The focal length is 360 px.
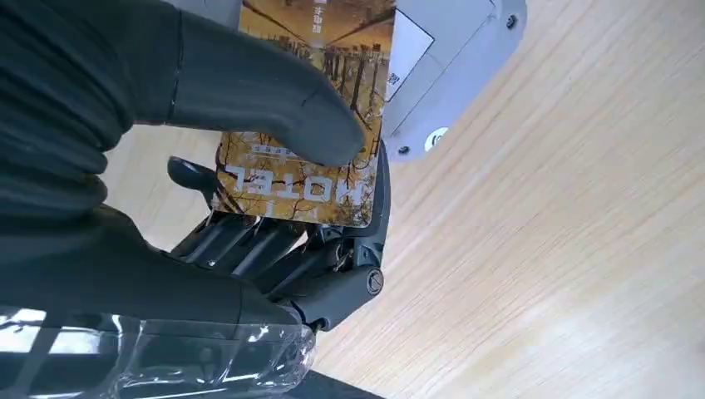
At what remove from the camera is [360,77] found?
123mm

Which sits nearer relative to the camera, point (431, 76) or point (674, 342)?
point (431, 76)

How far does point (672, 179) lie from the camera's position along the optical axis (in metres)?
0.216

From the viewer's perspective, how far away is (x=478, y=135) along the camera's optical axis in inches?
7.69

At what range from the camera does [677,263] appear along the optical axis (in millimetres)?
252

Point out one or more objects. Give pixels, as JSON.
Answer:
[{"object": "card", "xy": [345, 76]}]

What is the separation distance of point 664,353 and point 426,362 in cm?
20.7

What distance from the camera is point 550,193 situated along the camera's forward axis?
0.710ft

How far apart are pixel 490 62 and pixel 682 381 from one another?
371 millimetres

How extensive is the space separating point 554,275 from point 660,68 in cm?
13.9

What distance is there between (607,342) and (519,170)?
0.195 meters

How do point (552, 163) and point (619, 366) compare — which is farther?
point (619, 366)

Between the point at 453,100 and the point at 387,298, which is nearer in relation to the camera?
the point at 453,100

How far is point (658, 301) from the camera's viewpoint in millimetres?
271

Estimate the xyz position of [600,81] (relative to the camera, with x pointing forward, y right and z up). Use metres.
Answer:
(0.183, 0.127, 0.062)

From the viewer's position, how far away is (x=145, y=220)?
0.212 meters

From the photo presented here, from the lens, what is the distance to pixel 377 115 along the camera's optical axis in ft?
0.404

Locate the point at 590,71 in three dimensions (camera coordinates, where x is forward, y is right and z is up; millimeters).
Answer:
(180, 120, 67)
